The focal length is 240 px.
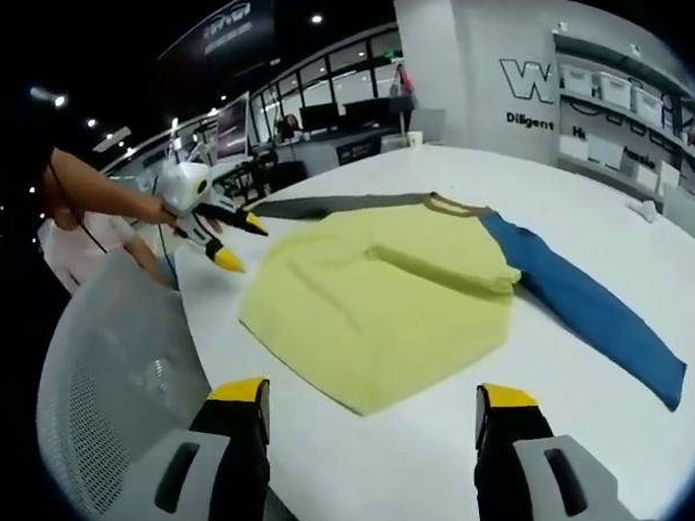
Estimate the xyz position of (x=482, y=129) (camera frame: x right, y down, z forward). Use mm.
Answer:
(1421, -1451, 2041)

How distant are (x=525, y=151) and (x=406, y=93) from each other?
1.406 m

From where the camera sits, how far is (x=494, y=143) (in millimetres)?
2030

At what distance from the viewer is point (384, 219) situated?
0.404 metres

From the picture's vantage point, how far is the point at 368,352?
0.207 m

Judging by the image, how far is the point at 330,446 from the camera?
0.142m

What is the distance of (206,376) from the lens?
21.3cm

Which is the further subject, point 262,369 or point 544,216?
point 544,216

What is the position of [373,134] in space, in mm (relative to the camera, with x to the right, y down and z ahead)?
(250, -1346, 2316)

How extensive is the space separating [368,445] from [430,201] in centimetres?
42.1

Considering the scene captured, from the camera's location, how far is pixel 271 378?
20.2cm

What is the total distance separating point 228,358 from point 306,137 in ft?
8.875

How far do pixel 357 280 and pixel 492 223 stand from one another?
0.247 metres

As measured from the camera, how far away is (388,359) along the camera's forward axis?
197 millimetres

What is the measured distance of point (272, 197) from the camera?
2.319 ft

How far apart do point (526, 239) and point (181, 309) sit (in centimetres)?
56.2

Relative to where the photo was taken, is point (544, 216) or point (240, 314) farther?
point (544, 216)

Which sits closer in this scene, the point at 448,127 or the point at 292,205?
the point at 292,205

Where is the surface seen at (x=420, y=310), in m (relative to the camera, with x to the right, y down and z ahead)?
(0.074, 0.051, 0.236)

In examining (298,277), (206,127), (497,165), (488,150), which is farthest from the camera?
(206,127)

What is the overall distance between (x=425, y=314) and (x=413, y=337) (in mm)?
31

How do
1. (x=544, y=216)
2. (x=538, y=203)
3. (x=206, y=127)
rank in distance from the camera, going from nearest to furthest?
(x=544, y=216)
(x=538, y=203)
(x=206, y=127)

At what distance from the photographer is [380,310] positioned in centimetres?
24.8
